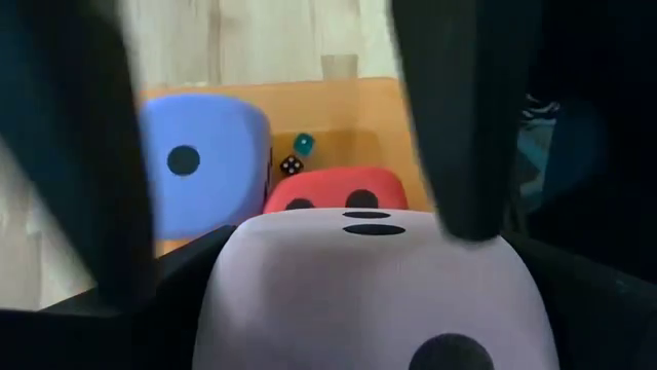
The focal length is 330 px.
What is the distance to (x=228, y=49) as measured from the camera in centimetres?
29.3

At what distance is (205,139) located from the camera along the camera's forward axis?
0.628 ft

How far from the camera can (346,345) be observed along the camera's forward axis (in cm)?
7.1

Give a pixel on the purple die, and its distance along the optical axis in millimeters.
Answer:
[200,163], 188 millimeters

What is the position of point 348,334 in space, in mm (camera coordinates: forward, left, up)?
(72, -4, -32)

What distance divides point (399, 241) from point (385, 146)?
210 millimetres

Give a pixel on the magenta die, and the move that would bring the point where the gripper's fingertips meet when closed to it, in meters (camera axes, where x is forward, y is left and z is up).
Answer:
(334, 193), offset (0.082, 0.008, 0.016)

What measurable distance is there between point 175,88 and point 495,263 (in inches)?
11.16

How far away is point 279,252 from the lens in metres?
0.08

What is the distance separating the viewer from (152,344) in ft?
0.21

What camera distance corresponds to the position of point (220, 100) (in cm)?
19.8

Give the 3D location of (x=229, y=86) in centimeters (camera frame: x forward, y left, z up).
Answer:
(28.6, 8.8, 8.7)

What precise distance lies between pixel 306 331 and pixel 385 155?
0.744 ft

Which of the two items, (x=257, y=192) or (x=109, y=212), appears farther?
(x=257, y=192)

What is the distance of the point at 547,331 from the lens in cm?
7.4

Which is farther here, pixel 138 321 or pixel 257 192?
pixel 257 192

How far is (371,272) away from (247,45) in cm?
27.5

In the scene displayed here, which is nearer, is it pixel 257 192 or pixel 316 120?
pixel 257 192

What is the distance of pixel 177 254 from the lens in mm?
83

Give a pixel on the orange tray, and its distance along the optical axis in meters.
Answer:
(339,108), 0.292 meters
